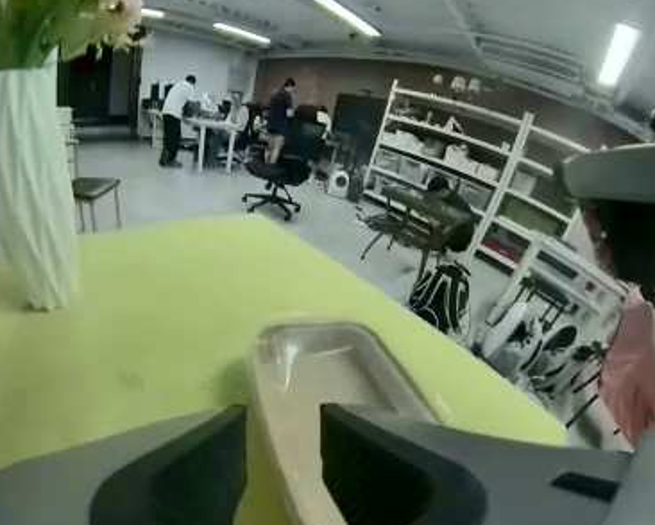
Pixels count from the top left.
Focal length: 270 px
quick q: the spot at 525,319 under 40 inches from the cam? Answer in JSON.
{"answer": false}

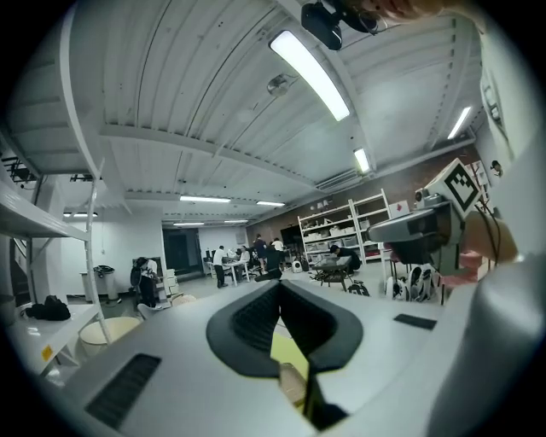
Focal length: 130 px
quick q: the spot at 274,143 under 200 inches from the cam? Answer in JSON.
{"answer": true}

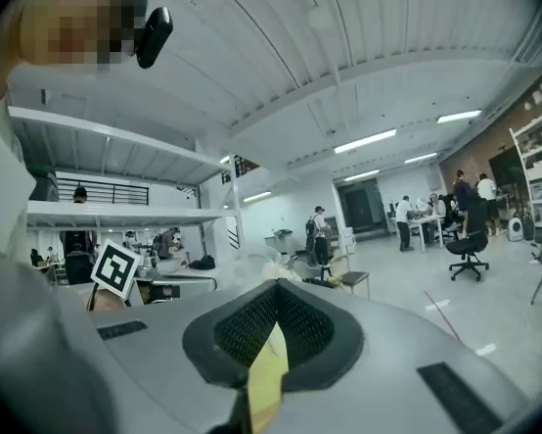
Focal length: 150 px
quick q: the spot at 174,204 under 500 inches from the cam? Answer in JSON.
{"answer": true}

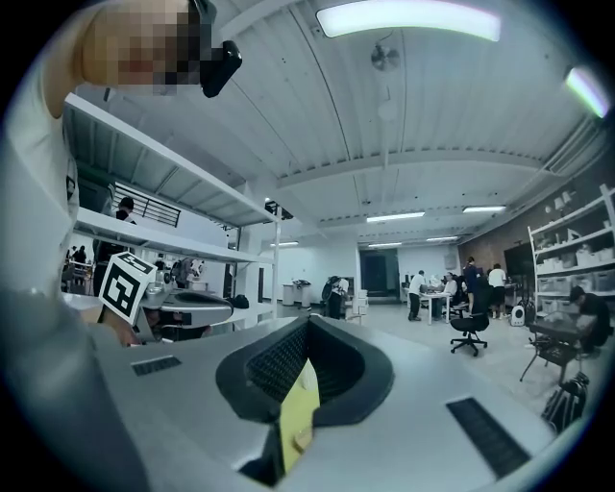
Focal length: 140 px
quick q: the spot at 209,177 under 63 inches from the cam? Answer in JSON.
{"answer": true}

